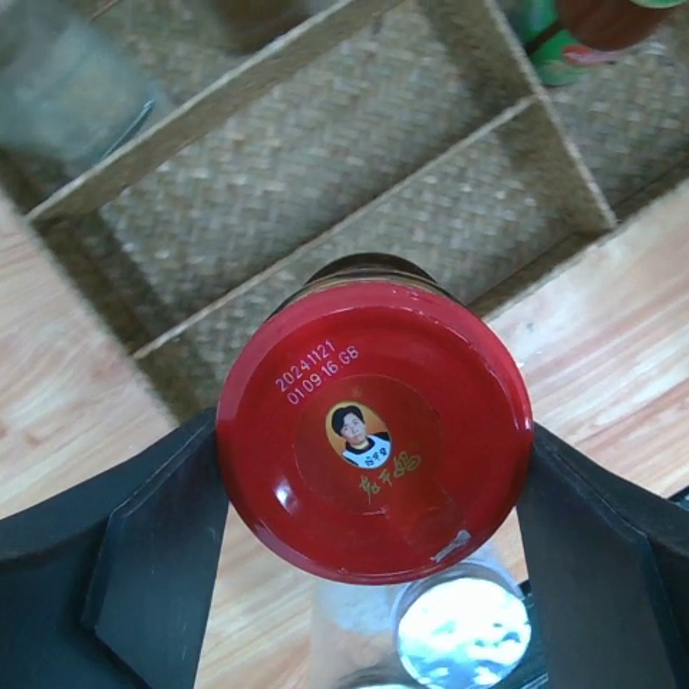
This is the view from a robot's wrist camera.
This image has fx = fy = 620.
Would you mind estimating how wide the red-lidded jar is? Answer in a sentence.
I'd say 6.4 cm.
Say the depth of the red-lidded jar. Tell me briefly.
Depth: 12.4 cm.
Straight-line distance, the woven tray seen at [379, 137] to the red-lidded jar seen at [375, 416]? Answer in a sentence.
That's roughly 27.2 cm.
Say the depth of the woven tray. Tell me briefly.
About 35.9 cm from the camera.
